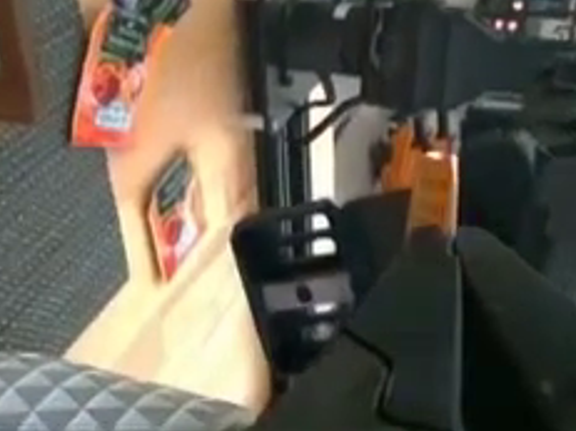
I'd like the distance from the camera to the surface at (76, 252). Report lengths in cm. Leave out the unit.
45.3
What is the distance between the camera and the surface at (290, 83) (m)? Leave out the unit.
0.634
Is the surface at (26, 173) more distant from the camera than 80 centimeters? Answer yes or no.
No.
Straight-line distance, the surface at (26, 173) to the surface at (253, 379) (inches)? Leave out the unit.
16.3
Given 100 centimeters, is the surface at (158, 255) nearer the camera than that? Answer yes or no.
Yes.
